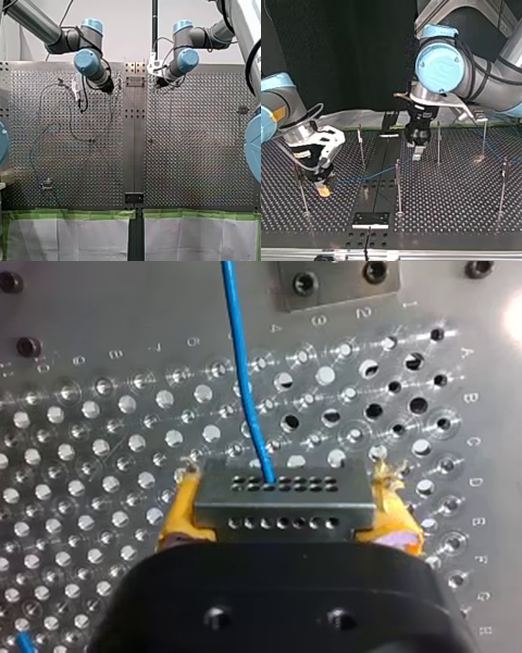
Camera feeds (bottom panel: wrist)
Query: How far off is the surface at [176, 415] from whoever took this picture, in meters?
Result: approx. 0.247 m
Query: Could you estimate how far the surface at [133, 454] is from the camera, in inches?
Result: approx. 10.1 in
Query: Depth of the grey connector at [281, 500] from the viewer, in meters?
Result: approx. 0.118 m
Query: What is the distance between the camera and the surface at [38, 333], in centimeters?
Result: approx. 24.9 cm
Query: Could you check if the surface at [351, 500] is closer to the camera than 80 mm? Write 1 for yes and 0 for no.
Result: 0
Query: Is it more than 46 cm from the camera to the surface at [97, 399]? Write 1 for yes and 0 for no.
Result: 0
